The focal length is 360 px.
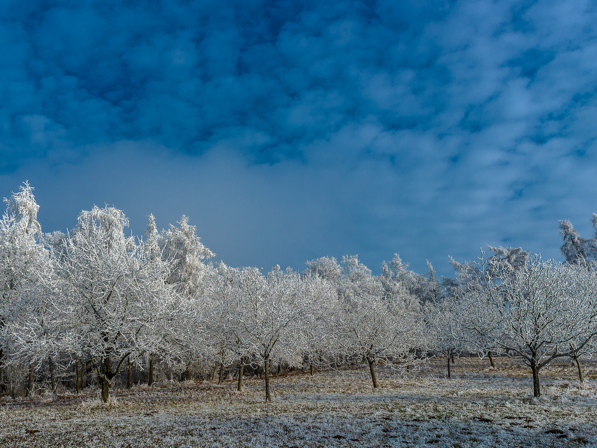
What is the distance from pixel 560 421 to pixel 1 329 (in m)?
31.7

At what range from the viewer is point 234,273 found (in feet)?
130

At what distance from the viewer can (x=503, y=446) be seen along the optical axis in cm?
1218

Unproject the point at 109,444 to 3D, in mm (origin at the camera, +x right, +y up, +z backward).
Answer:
(-6212, -7220, -11260)

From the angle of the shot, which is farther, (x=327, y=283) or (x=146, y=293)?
(x=327, y=283)

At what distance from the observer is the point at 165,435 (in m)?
12.6

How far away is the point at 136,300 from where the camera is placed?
67.1ft

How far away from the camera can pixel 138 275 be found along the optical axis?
20.2 metres

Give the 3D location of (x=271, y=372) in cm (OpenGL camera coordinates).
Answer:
(-406, -2094, -5082)

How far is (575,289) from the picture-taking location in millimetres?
29163

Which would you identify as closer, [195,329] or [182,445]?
[182,445]

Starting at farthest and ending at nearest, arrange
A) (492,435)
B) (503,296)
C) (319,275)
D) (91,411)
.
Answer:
1. (319,275)
2. (503,296)
3. (91,411)
4. (492,435)

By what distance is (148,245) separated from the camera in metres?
23.3

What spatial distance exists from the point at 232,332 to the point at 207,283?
12.8 metres

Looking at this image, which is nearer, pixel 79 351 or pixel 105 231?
pixel 79 351

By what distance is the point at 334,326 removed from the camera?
3862 cm

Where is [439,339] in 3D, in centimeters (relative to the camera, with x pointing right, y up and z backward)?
(1519, -1275, -4203)

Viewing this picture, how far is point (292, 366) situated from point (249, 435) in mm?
34496

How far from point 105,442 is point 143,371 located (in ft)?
110

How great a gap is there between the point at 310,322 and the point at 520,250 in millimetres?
51005

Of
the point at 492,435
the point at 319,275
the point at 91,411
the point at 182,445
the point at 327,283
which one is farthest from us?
the point at 319,275

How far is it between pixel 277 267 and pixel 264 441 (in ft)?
197

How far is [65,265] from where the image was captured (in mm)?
19765
